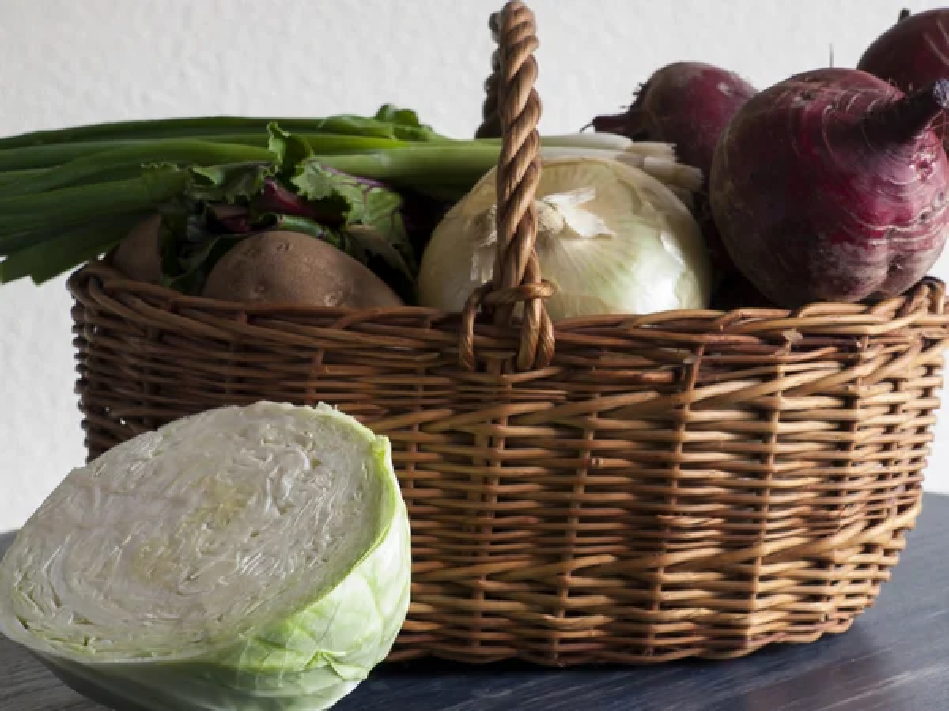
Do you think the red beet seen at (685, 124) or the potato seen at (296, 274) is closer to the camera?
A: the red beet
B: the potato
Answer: B
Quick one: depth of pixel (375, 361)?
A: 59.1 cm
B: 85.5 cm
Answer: A
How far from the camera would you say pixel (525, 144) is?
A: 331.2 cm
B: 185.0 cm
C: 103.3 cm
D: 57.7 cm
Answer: D
